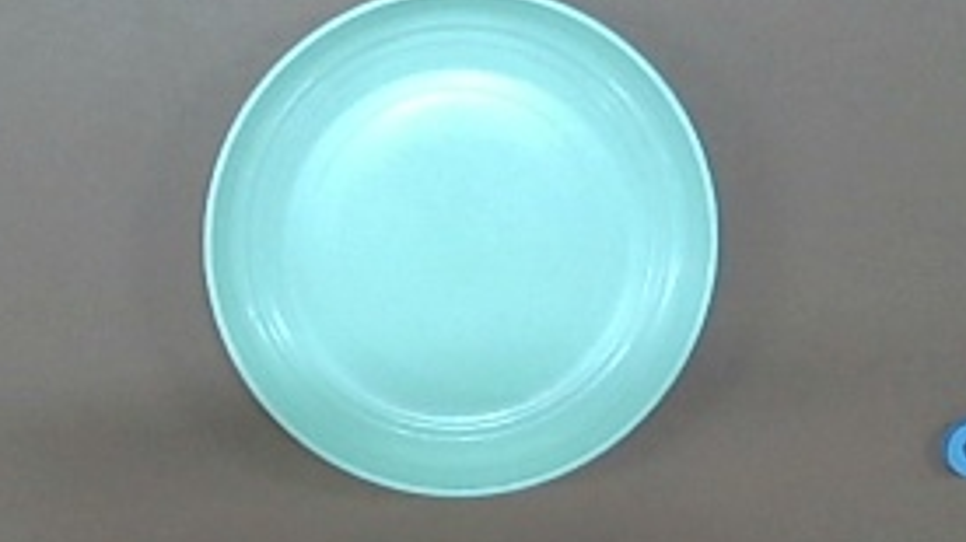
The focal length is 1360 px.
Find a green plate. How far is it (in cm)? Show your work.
Pixel: (463, 201)
Edge pixels: (208, 241), (715, 241)
Size in the image = 715 - 208 = 507 px
True size ≈ 19.6 cm
Distance = focal length × true size / size in the image = 1360 × 19.6 / 507 = 52.6 cm
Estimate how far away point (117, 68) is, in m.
0.528
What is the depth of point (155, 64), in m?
0.528
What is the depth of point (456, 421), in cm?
55.3
